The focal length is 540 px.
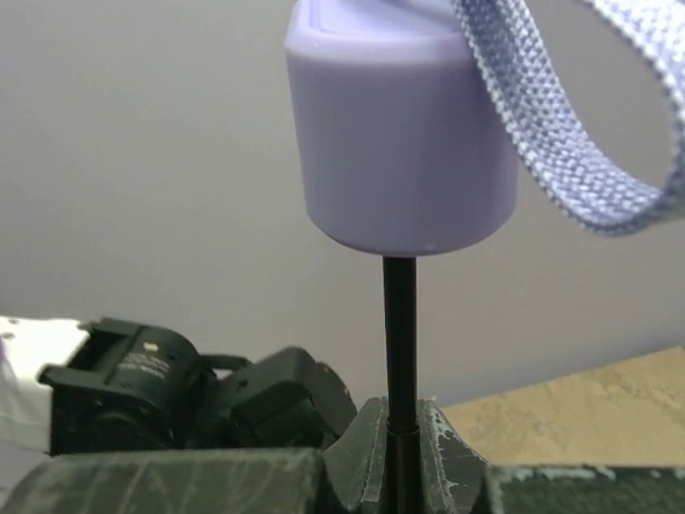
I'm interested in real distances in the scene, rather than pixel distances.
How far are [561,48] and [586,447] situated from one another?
454mm

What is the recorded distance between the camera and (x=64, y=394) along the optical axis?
30.2 cm

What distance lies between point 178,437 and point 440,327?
0.439 m

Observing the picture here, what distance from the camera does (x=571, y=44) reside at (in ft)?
1.819

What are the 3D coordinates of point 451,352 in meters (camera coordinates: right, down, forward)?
(0.148, 0.127, 0.715)

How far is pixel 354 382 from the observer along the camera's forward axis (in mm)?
726

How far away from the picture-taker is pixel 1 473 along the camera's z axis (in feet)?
2.523

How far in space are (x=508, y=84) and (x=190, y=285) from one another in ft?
2.056

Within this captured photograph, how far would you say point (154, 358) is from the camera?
34.4 centimetres

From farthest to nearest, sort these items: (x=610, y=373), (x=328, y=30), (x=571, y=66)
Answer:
1. (x=610, y=373)
2. (x=571, y=66)
3. (x=328, y=30)

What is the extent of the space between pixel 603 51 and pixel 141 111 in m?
0.490

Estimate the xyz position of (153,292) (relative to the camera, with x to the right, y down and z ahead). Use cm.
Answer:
(-21.6, 4.1, 66.1)

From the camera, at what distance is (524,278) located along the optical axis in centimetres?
67.3

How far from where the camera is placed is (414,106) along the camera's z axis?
72mm

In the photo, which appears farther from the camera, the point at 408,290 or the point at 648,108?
the point at 648,108

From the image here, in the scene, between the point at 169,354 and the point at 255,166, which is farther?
the point at 255,166

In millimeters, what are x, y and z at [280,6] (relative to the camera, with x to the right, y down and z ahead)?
(-58, -243, 537)

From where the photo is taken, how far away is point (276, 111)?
57.9 centimetres

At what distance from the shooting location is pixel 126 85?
562 mm

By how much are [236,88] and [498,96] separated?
53.9cm

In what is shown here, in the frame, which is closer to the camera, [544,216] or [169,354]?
[169,354]

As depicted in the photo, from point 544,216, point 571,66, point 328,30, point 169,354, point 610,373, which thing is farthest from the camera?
point 610,373

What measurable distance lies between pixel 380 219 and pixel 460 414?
682 mm
